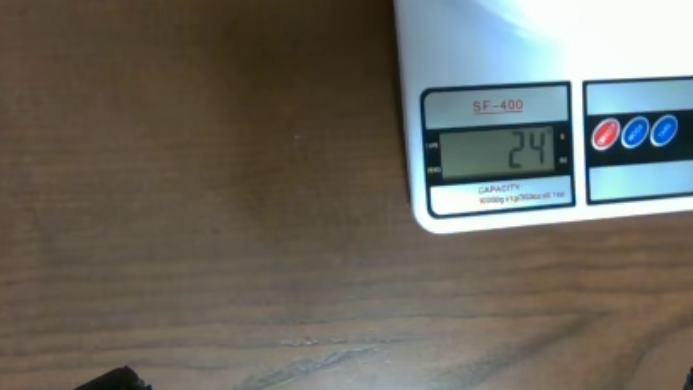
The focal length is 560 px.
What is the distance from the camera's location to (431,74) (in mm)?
233

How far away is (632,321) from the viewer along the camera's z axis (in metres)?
0.252

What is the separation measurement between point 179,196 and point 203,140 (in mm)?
26

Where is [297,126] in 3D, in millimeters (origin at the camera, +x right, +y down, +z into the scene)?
(-21, -30, 253)

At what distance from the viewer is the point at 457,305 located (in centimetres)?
25.0

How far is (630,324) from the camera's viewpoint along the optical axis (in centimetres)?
25.1

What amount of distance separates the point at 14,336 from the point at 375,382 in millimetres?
152

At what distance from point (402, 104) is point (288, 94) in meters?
0.053

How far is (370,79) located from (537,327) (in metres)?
0.140

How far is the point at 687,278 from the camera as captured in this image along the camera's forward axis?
25.3cm

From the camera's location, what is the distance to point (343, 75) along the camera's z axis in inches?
10.04

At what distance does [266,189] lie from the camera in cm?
25.1

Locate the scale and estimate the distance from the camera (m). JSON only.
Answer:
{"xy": [571, 147], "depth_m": 0.237}

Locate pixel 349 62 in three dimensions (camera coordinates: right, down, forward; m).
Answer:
(0.002, -0.060, 0.255)

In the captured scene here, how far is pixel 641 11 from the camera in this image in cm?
23.2
